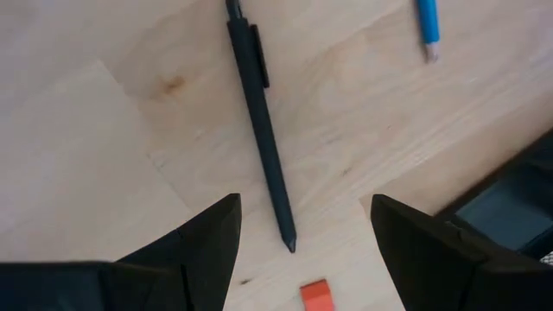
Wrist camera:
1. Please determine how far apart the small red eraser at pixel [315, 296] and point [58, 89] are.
19.8 centimetres
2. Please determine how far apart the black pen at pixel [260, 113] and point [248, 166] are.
3.2 centimetres
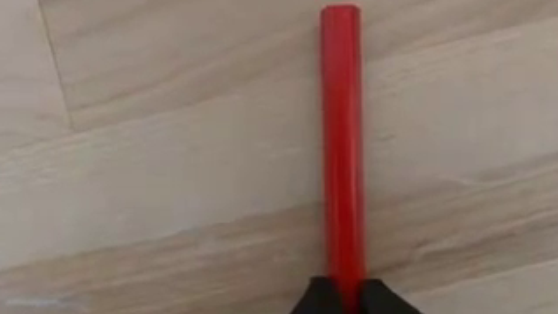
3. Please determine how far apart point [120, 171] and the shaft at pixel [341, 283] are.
4.6 centimetres
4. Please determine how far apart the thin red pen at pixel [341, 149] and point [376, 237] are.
1.8 centimetres
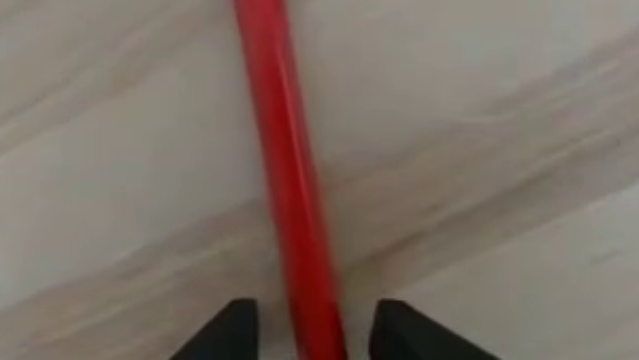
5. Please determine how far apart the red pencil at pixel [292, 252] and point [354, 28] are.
3.2 centimetres
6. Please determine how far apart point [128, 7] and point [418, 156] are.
4.5 centimetres
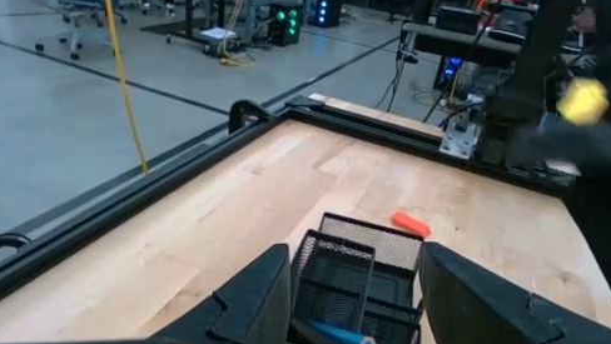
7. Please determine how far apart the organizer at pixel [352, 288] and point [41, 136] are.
250.4 centimetres
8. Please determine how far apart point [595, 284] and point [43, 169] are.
225.2 centimetres
